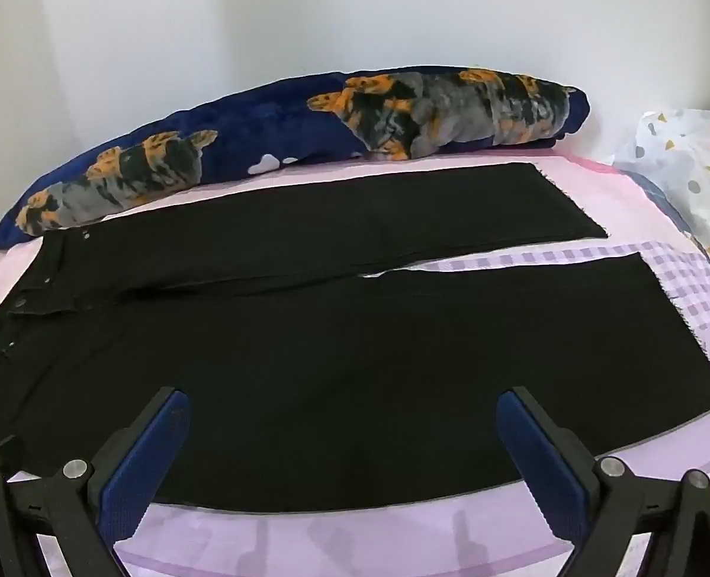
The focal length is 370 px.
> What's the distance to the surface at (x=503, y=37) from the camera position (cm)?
48.3 centimeters
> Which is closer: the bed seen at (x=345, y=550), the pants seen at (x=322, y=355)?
the bed
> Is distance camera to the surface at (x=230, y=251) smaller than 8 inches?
nope
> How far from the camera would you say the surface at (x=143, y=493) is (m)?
0.069 meters
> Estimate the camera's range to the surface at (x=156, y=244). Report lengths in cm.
38.7 centimeters
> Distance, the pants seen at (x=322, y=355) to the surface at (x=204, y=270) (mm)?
150 millimeters
